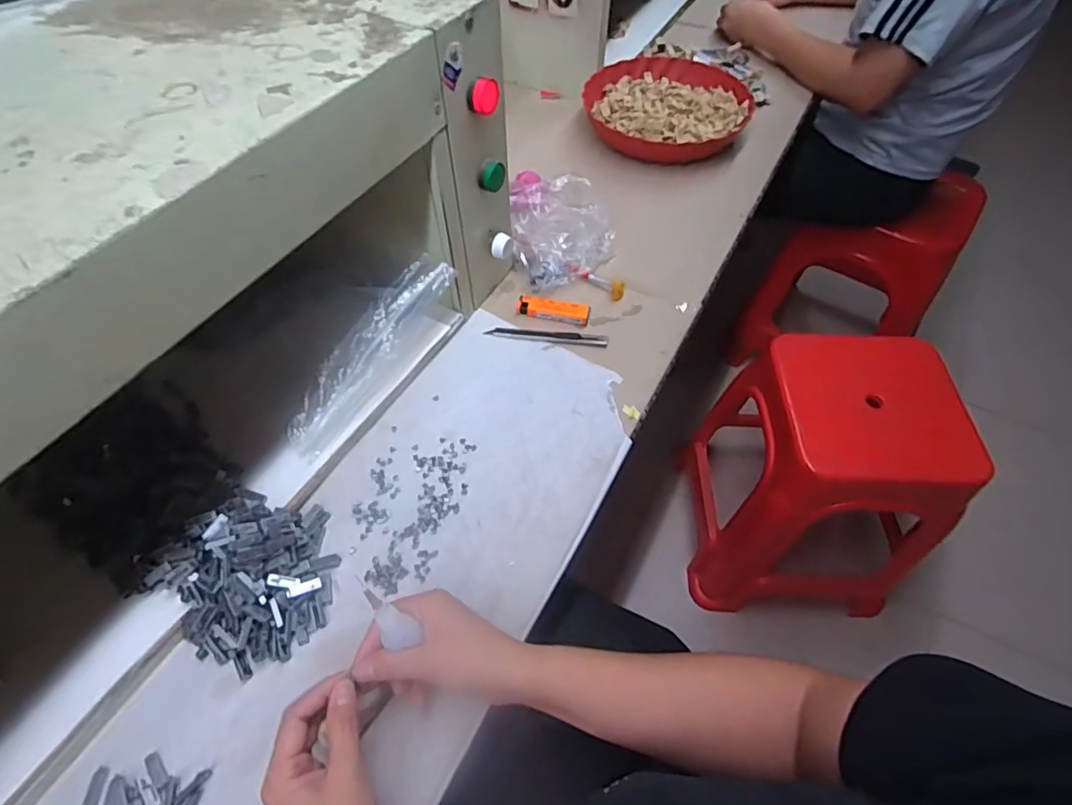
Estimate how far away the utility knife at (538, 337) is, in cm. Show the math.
Edges: (485, 330), (608, 341)
Real span across the line of sight ≈ 13.5 cm
Span in pixels = √((608 − 485)² + (341 − 330)²) = 123 px
Focal length ≈ 550 px
Distance = focal length × real span / span in pixels = 550 × 13.5 / 123 = 60.4 cm
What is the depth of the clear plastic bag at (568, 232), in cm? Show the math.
Edges: (561, 175), (561, 286)
Real span across the line of sight ≈ 12.8 cm
Span in pixels = 286 − 175 = 111 px
Distance = focal length × real span / span in pixels = 550 × 12.8 / 111 = 63.4 cm
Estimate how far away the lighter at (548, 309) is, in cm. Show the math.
Edges: (516, 302), (589, 316)
Real span across the line of sight ≈ 8.3 cm
Span in pixels = √((589 − 516)² + (316 − 302)²) = 74 px
Distance = focal length × real span / span in pixels = 550 × 8.3 / 74 = 61.7 cm
